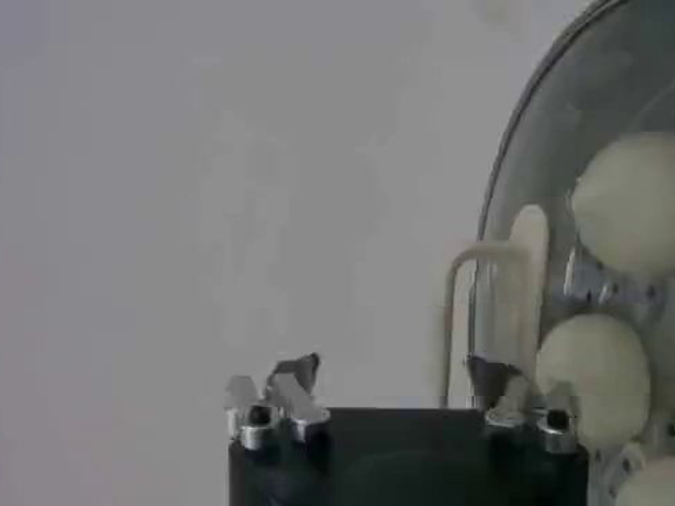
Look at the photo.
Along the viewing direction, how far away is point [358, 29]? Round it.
53 cm

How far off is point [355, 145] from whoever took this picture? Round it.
52 cm

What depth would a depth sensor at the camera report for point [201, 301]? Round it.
52 cm

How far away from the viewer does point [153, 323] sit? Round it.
52 cm

